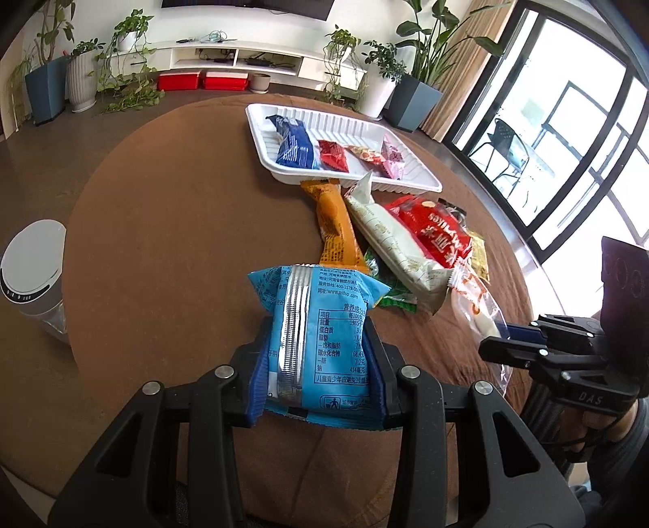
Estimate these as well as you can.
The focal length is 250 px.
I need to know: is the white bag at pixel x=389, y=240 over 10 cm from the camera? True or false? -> true
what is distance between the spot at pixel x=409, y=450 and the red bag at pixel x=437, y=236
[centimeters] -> around 22.2 cm
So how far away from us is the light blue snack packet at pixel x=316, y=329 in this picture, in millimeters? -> around 108 mm
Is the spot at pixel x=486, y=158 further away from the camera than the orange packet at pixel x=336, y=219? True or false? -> true
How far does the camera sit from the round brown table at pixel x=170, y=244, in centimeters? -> around 18.6 cm
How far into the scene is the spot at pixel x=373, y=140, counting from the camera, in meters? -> around 0.443 m
